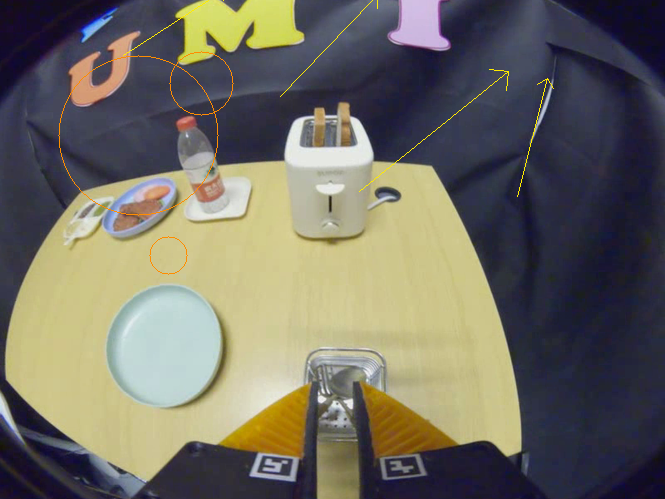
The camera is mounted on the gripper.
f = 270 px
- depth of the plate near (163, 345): 12 inches
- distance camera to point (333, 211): 16 inches
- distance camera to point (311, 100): 23 inches
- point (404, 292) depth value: 15 inches
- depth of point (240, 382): 11 inches
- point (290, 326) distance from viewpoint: 14 inches
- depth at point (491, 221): 33 inches
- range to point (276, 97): 23 inches
